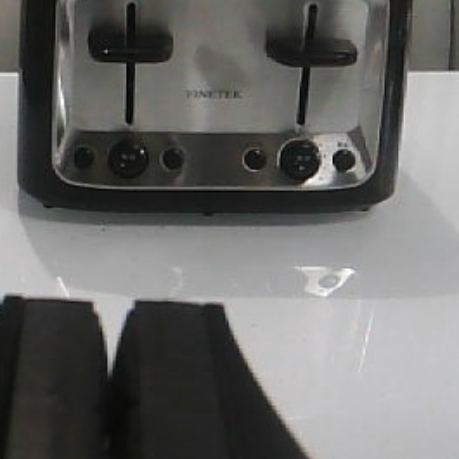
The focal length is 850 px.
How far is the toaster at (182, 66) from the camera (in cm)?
55.2
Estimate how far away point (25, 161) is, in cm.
57.9
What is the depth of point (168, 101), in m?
0.557
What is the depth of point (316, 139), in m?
0.566
